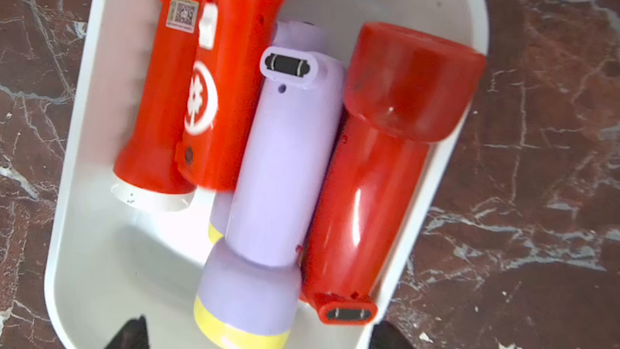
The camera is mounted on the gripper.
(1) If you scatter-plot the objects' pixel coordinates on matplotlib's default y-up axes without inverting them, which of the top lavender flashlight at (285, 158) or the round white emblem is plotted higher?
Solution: the top lavender flashlight
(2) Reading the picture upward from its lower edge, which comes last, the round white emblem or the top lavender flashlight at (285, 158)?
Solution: the round white emblem
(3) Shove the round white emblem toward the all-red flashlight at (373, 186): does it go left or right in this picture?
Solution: right
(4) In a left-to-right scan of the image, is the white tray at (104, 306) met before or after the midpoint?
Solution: before
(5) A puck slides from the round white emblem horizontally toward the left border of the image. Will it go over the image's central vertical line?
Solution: no
